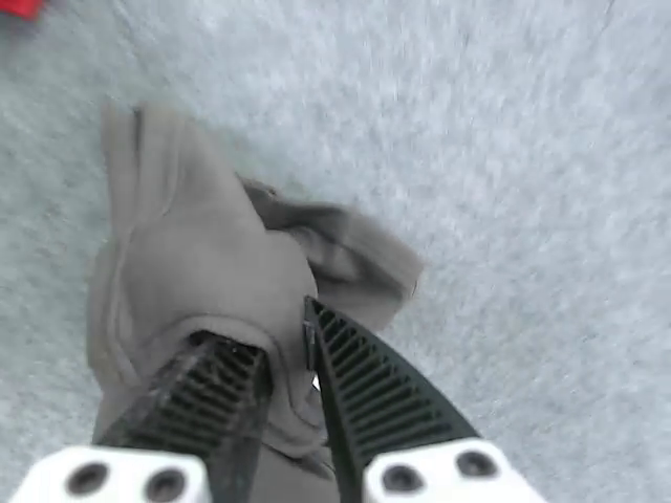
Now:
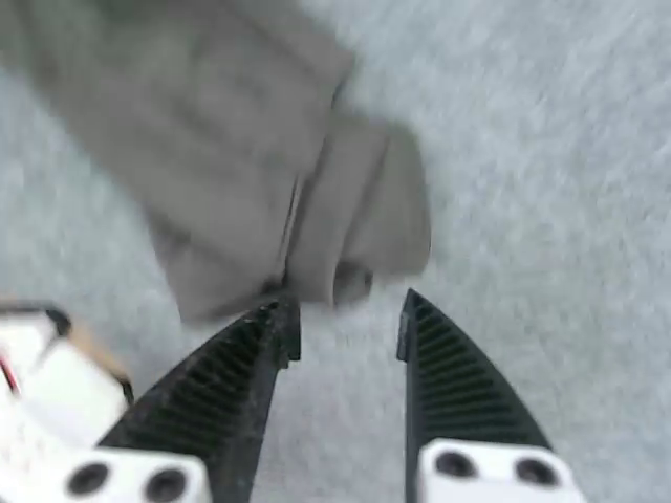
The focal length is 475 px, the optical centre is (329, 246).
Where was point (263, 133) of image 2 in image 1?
hidden
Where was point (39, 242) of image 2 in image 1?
out of view
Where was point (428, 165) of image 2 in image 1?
hidden
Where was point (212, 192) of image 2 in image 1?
hidden
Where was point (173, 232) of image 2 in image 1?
hidden
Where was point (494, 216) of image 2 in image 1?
hidden
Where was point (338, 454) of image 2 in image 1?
out of view
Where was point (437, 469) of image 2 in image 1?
on the gripper
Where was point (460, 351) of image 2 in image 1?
on the gripper
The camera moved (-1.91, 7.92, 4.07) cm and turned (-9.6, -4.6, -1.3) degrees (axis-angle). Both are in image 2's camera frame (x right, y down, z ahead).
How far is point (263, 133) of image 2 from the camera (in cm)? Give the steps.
Match in image 1: hidden, so can't triangulate
Estimated depth ~ 22.0 cm
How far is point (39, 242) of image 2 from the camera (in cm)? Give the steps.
Match in image 1: out of view, so can't triangulate
Estimated depth ~ 22.8 cm
